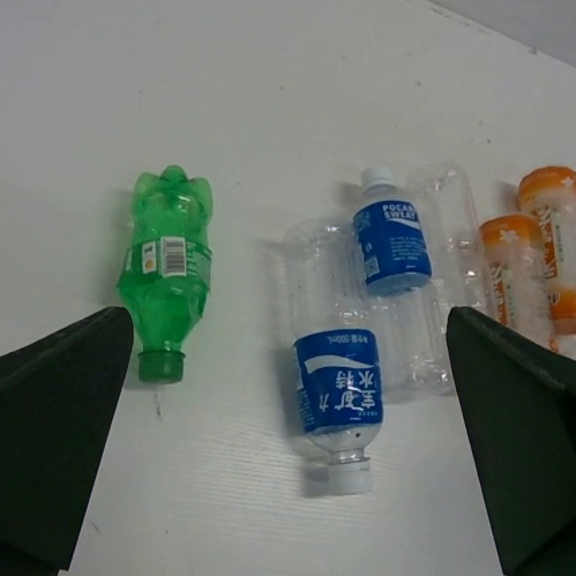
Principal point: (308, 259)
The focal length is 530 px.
hey, could you tell me where the green bottle is compared to the gripper's fingertips? i'd like x, y, z in centimetres, with the camera's axes being x right, y down, z forward.
(-9.2, 0.1, 20.5)

